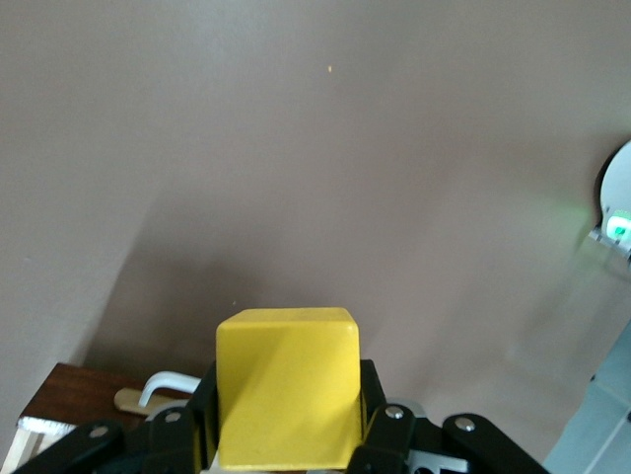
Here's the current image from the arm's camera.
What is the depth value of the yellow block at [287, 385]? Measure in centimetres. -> 12.7 centimetres
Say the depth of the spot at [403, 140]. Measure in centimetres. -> 49.4 centimetres
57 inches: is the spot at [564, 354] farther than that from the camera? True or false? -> false
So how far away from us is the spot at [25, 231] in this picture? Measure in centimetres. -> 41.3 centimetres
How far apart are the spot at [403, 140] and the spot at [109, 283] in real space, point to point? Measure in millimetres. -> 404 millimetres
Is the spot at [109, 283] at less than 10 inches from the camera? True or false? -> false
